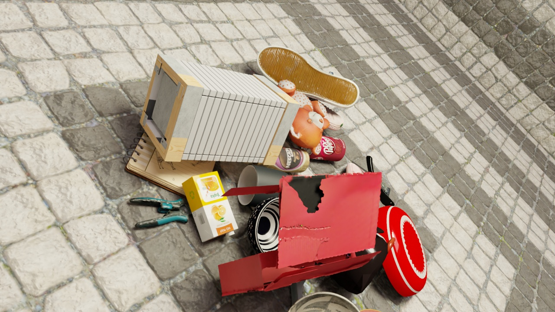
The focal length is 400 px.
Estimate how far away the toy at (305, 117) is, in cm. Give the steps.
Edge pixels: (289, 80), (305, 148)
Actual span across the view ≈ 16.9 cm
Span in the image = sqrt((305 - 289)^2 + (148 - 80)^2) = 70 px
Depth = focal length * actual span / span in the image = 400 * 16.9 / 70 = 96.6 cm
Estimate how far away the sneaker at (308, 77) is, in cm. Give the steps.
Edge pixels: (258, 54), (358, 99)
Actual span across the view ≈ 30.5 cm
Span in the image = sqrt((358 - 258)^2 + (99 - 54)^2) = 110 px
Depth = focal length * actual span / span in the image = 400 * 30.5 / 110 = 110.9 cm
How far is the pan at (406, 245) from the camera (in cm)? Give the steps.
Edge pixels: (391, 205), (411, 296)
Actual span across the view ≈ 22.5 cm
Span in the image = sqrt((411 - 391)^2 + (296 - 205)^2) = 93 px
Depth = focal length * actual span / span in the image = 400 * 22.5 / 93 = 96.8 cm
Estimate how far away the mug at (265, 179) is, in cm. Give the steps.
Edge pixels: (239, 174), (288, 174)
Actual span across the view ≈ 10.4 cm
Span in the image = 288 - 239 = 49 px
Depth = focal length * actual span / span in the image = 400 * 10.4 / 49 = 84.9 cm
